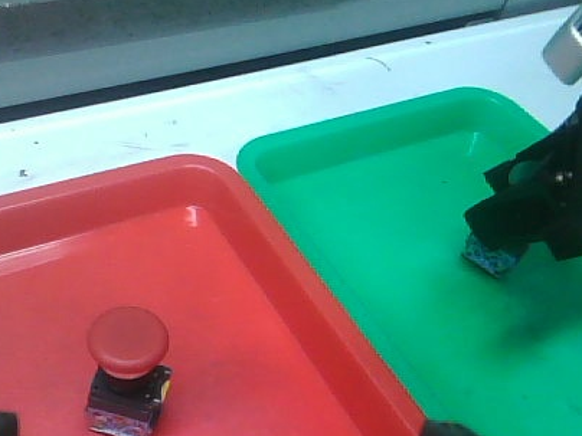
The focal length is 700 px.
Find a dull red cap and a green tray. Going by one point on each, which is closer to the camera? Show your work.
Dull red cap: pixel (127, 337), depth ≈ 33.0 cm
Green tray: pixel (559, 359), depth ≈ 45.1 cm
Comparison: 33.0 < 45.1
Answer: dull red cap
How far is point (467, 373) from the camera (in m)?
0.435
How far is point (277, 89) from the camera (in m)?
0.612
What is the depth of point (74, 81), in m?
0.550
